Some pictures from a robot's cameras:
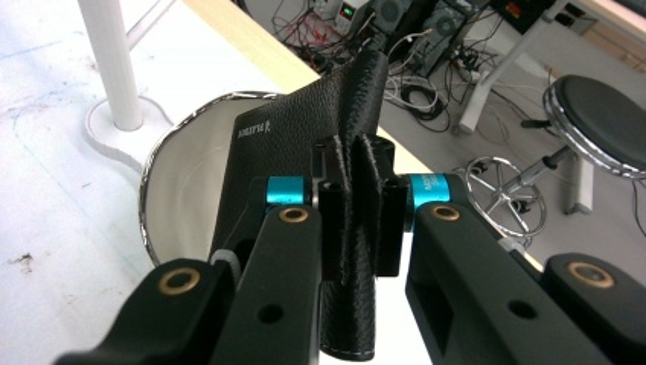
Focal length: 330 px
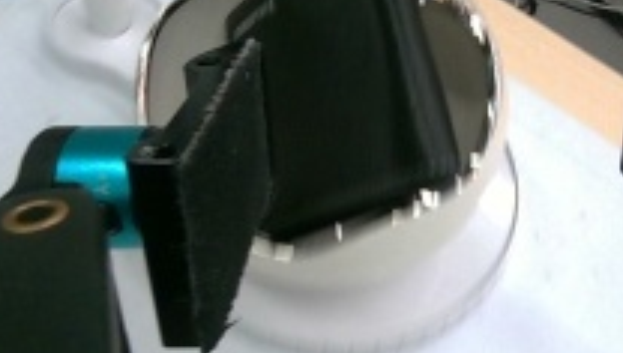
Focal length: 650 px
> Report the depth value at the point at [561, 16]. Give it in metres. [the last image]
1.376 m
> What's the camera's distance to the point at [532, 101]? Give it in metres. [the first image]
1.804 m
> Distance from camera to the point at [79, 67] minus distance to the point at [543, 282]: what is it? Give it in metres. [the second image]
0.048 m
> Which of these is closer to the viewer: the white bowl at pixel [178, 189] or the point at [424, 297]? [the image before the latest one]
the point at [424, 297]
